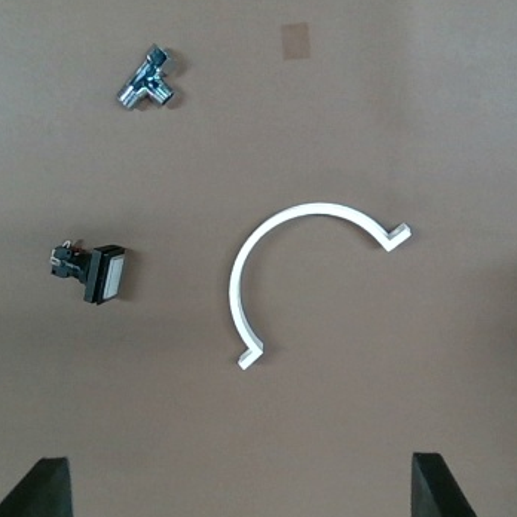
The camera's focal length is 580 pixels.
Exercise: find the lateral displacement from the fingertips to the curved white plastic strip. 0.106 metres right, more or less.
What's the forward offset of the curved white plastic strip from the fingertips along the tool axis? That'd be 0.350 metres.
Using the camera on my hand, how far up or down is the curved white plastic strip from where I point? Offset is 0.038 metres up.
